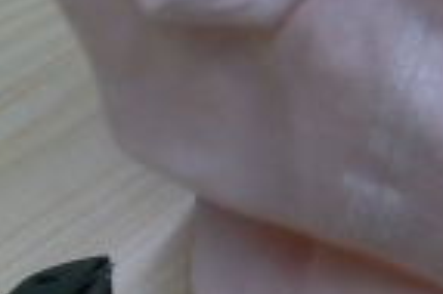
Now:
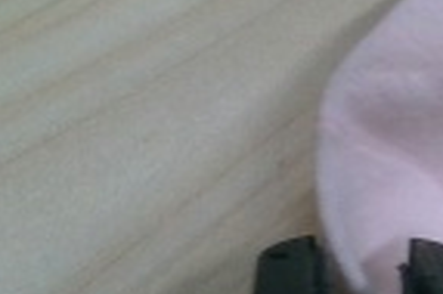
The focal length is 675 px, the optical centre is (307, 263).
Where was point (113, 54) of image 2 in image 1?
out of view
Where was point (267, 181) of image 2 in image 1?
out of view
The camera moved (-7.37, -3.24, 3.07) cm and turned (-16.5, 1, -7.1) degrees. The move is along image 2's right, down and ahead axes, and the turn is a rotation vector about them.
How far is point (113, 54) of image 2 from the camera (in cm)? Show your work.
In image 1: out of view, so can't triangulate
Estimated depth ≈ 12.1 cm
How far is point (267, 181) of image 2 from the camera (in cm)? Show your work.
In image 1: out of view, so can't triangulate
Estimated depth ≈ 11.9 cm
